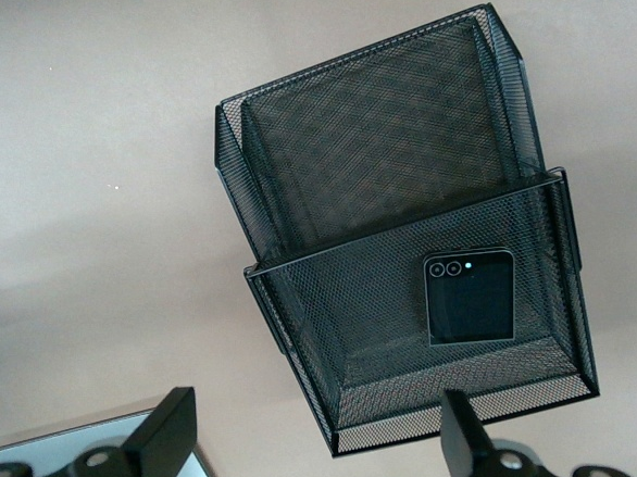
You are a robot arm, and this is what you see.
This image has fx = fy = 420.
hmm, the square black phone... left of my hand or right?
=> right
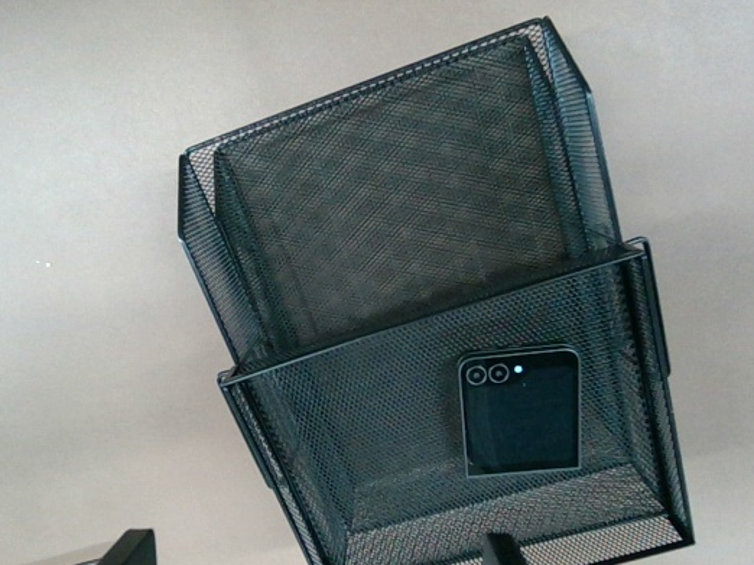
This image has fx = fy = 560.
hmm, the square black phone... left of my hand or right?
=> right
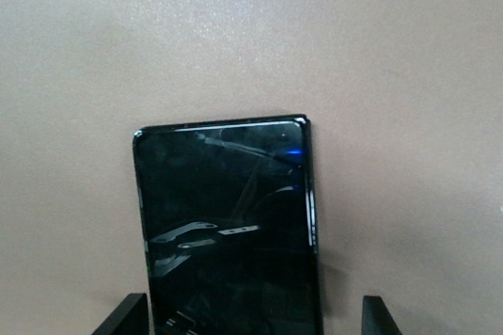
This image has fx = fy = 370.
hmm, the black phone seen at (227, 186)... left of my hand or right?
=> left
